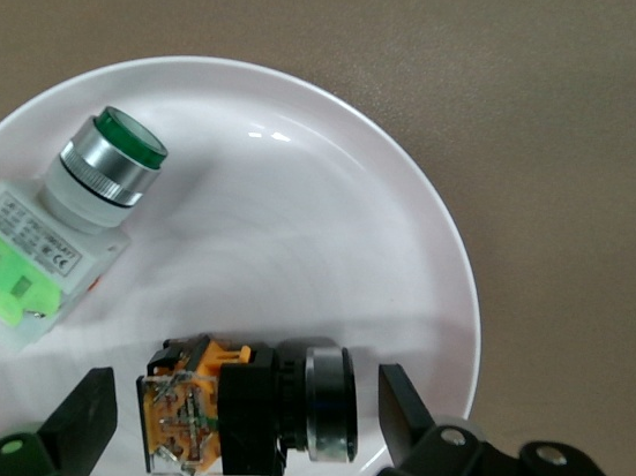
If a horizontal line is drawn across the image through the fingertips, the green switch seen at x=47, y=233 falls above it.
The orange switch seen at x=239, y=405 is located 1.1 in from the end effector's fingertips.
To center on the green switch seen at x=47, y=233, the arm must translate left.
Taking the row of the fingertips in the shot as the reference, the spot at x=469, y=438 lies below it.
